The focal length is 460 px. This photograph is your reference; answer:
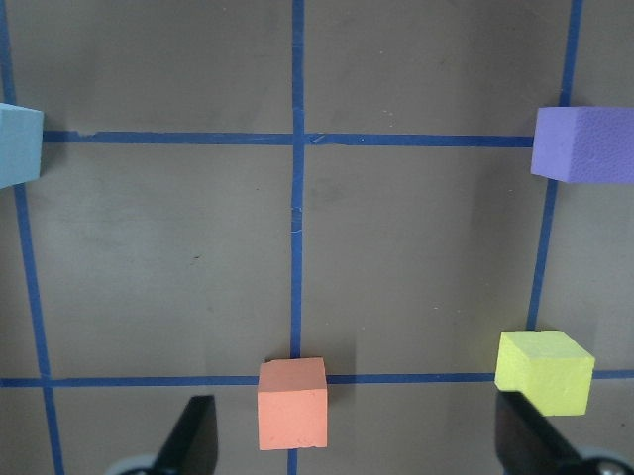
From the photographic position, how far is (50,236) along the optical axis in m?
0.418

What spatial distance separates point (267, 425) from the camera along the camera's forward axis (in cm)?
40.6

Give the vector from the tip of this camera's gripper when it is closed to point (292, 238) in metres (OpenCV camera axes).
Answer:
(-0.036, -0.058, 0.270)

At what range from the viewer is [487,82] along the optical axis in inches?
15.87

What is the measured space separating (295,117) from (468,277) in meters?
0.224

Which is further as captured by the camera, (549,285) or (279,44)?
(549,285)

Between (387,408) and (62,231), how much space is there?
361 millimetres

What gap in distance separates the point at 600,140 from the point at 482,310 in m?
0.188

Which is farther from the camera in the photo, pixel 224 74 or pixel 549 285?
pixel 549 285

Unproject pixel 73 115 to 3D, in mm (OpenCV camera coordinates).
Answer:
(-210, -107, 394)

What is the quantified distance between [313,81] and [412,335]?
261mm

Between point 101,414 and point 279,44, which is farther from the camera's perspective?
point 101,414

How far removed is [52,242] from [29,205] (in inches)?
1.52

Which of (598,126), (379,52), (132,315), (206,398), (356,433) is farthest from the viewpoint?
(356,433)

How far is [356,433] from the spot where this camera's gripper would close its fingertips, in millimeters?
357

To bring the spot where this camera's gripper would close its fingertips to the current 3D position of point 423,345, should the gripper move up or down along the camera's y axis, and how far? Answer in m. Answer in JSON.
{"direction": "down", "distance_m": 0.050}

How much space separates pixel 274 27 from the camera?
1.261 ft

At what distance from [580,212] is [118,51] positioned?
0.440 meters

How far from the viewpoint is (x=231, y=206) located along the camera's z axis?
1.377ft

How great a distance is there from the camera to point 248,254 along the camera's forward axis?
432mm

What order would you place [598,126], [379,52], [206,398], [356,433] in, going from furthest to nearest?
[356,433] > [379,52] > [598,126] > [206,398]

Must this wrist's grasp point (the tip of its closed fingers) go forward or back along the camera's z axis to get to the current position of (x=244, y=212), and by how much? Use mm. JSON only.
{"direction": "forward", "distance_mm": 261}

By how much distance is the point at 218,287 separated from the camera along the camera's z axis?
43.8 cm

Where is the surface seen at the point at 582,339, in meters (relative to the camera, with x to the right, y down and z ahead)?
(0.272, 0.104, 0.471)

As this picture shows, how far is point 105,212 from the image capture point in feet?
1.363

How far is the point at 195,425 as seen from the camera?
0.126 meters

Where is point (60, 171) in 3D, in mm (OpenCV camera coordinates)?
(-227, -60, 405)
